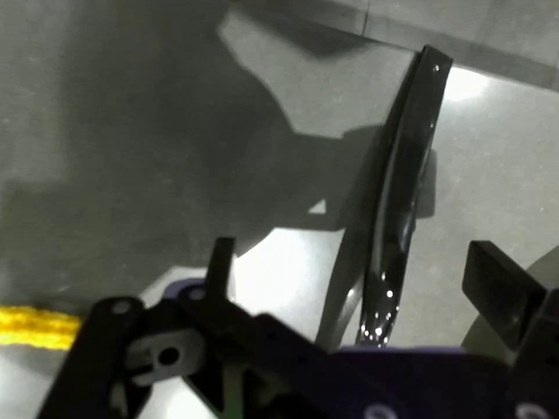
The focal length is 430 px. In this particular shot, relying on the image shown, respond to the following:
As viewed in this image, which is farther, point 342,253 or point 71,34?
point 342,253

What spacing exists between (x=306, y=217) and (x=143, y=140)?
0.072m

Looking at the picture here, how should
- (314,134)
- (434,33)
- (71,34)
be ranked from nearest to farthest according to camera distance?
(71,34) < (314,134) < (434,33)

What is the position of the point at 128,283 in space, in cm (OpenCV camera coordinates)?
(-6.0, 3.0, 16.9)

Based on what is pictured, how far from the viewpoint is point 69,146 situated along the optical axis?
0.155 metres

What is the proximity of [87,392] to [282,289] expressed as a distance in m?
0.112

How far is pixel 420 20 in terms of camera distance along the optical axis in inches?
44.08

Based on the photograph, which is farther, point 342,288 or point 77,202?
point 342,288

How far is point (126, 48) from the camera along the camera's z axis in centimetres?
15.3

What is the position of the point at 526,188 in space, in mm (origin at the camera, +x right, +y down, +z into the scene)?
(117, -10, 204)

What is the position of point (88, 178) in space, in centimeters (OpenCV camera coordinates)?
(-7.1, -1.2, 15.8)

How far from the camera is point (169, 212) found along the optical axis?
168 millimetres

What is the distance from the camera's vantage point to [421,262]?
19.8 cm

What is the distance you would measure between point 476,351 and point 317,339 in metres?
0.085

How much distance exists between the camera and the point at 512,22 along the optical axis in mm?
1185

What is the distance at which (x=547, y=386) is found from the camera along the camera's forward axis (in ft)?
0.249

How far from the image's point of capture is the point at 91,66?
15.1 centimetres

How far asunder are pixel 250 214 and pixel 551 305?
0.349 feet

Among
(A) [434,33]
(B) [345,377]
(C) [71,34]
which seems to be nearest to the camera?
(B) [345,377]

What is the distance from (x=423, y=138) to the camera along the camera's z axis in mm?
185

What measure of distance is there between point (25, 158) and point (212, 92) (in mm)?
71

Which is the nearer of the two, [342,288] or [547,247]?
[342,288]

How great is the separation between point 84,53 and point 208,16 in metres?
0.046
